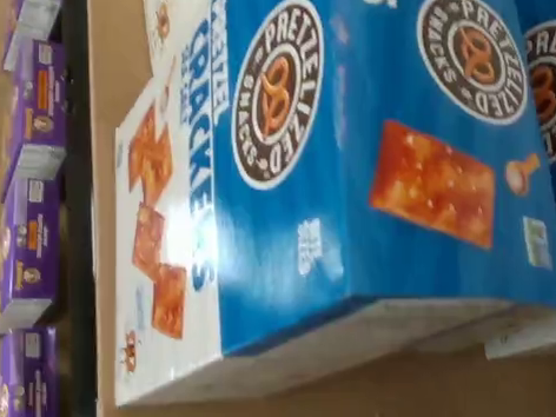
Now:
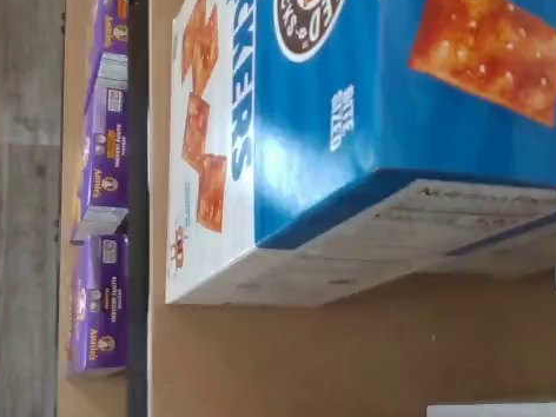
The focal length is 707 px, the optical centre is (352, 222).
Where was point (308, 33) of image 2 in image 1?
[269, 165]
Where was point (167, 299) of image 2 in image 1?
[117, 403]
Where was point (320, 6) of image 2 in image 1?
[280, 143]
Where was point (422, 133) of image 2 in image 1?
[384, 262]
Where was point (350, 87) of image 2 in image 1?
[316, 220]
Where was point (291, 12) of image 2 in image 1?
[250, 144]
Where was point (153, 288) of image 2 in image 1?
[102, 392]
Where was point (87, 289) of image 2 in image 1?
[10, 386]
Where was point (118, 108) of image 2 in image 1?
[39, 199]
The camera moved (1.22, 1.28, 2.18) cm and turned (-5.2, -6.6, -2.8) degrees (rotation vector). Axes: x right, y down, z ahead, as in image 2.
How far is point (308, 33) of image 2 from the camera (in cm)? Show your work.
Same point in image 1: (269, 165)
Lens distortion: small
Corrected for the turn = (269, 165) rotated by (5.2, 6.6, 2.8) degrees = (355, 98)
Shift in y = 98 - 33 = 65 px
Pixels from centre = 98 - 222 = -124 px
Depth = (focal length · move down - pixels from centre · move ahead) / shift = (707 · 1.28 - (-124) · 2.18) / 65 = (904.96 - (-270.32)) / 65 = 1175.28 / 65 = 18.1 cm
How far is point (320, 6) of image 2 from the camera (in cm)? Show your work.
Same point in image 1: (280, 143)
Lens distortion: small
Corrected for the turn = (280, 143) rotated by (5.2, 6.6, 2.8) degrees = (367, 76)
Shift in y = 76 - 6 = 70 px
Pixels from centre = 76 - 222 = -146 px
Depth = (focal length · move down - pixels from centre · move ahead) / shift = (707 · 1.28 - (-146) · 2.18) / 70 = (904.96 - (-318.28)) / 70 = 1223.24 / 70 = 17.5 cm
